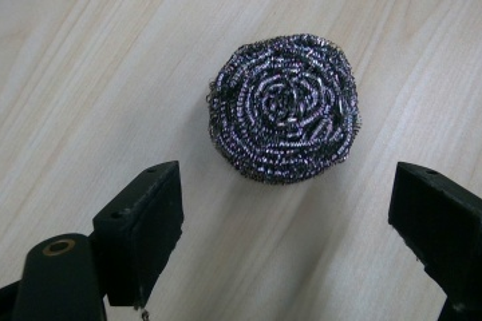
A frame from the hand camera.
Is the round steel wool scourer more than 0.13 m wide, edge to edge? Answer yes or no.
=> No
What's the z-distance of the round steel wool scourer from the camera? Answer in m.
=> 0.098
